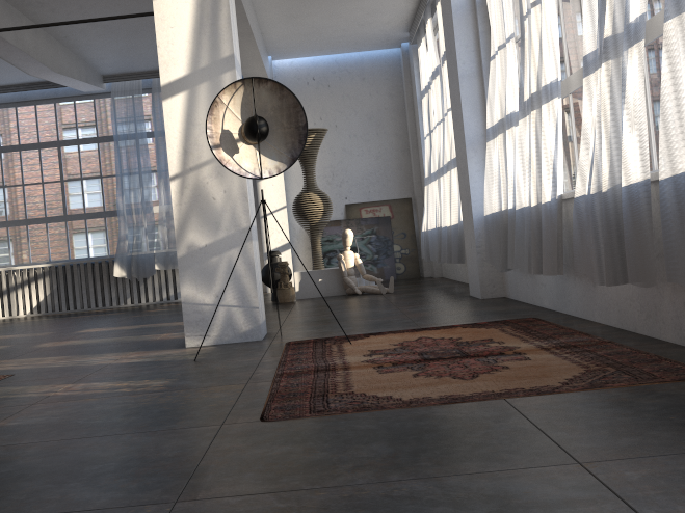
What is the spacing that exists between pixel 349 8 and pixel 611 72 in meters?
8.54

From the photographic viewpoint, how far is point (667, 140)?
3969 mm

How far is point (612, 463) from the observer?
98.1 inches

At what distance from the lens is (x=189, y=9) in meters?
7.00

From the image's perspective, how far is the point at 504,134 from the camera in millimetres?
7951

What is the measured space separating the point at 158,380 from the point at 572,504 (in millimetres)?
3396

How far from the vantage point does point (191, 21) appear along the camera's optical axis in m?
7.01

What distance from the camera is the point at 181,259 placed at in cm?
702

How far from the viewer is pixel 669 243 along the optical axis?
3.98 meters

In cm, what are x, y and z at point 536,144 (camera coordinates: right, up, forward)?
(136, 78, 648)

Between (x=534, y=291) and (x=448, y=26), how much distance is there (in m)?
3.18

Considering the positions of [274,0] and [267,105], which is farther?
[274,0]

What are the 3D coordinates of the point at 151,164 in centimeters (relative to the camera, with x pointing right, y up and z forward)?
(-332, 160, 1586)

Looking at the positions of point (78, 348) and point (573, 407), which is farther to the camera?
point (78, 348)

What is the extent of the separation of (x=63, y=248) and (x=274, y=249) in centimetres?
371

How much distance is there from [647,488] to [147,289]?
549 inches

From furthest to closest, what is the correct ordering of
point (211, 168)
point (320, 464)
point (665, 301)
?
point (211, 168)
point (665, 301)
point (320, 464)

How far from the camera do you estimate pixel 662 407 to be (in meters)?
3.16

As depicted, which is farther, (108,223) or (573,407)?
(108,223)

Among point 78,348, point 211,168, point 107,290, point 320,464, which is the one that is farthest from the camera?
point 107,290

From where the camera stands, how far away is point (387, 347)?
5.69 metres

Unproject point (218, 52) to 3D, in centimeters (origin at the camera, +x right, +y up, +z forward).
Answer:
(-95, 157, 701)

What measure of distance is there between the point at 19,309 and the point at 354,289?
663 cm
